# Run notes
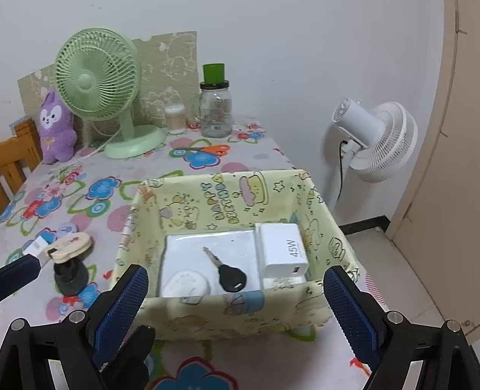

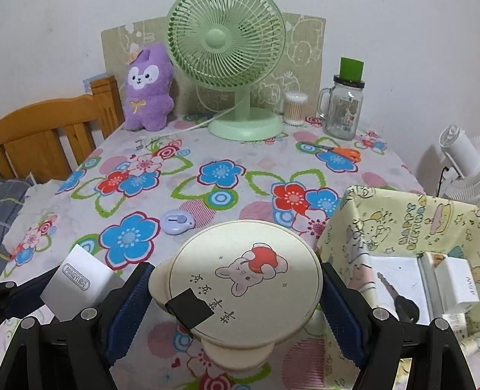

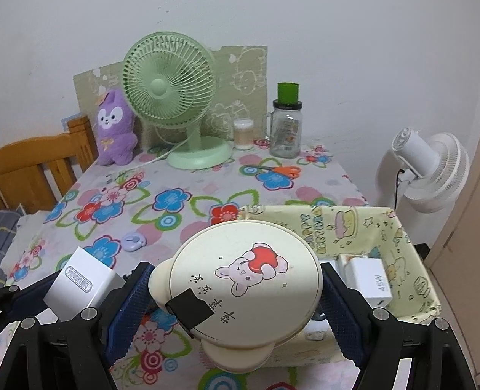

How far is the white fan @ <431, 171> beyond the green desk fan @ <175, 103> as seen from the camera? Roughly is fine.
121 mm
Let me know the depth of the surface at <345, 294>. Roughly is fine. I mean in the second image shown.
82 mm
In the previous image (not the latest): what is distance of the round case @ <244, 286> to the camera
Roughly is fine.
97 mm
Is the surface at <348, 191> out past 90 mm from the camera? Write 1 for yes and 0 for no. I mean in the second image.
1
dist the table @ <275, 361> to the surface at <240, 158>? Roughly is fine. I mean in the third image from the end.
394 mm
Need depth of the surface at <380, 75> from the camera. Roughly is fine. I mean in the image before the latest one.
504 mm
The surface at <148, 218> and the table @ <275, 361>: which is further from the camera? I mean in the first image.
the surface at <148, 218>
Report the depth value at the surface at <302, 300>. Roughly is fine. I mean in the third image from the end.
156 mm
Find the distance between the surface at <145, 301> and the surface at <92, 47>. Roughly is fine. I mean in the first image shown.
458 mm
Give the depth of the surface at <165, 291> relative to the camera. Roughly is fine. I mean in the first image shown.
223 mm
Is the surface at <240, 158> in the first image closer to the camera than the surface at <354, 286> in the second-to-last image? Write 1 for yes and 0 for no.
0
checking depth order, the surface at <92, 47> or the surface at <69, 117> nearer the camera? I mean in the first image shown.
the surface at <92, 47>
